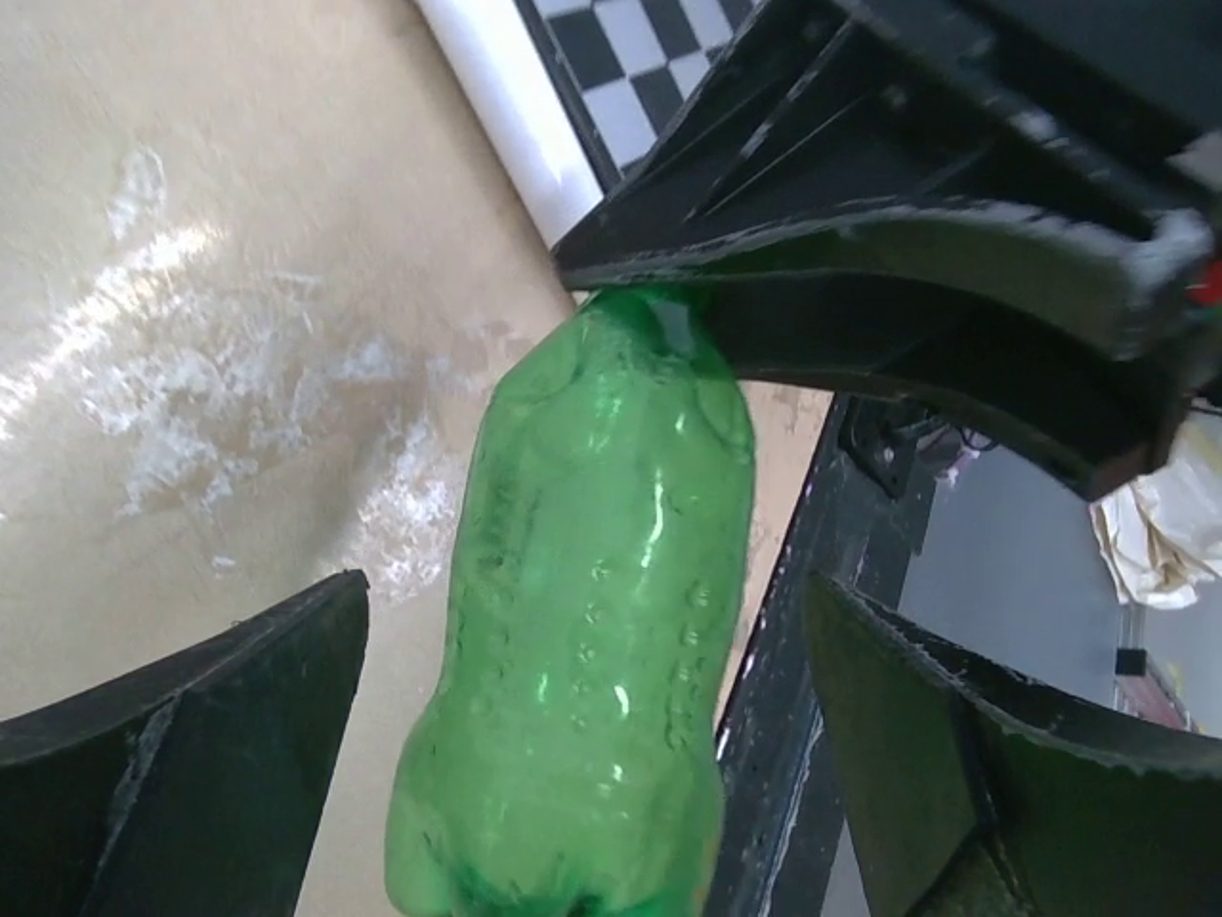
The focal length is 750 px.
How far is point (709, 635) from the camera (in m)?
0.140
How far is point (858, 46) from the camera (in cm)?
13.8
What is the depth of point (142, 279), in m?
0.228
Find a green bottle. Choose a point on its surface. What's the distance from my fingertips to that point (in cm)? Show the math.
Where the fingertips would meet: at (581, 587), depth ~ 14.8 cm
Green bottle: at (558, 782), depth ~ 11.8 cm
Forward = object depth - fingertip depth = 11.8 - 14.8 = -3.0 cm
Right of the fingertips ~ -0.2 cm
Down from the fingertips ~ 2.6 cm
Total distance = sqrt(forward**2 + right**2 + down**2) = sqrt((-3.0)**2 + (-0.2)**2 + 2.6**2) = 4.0 cm
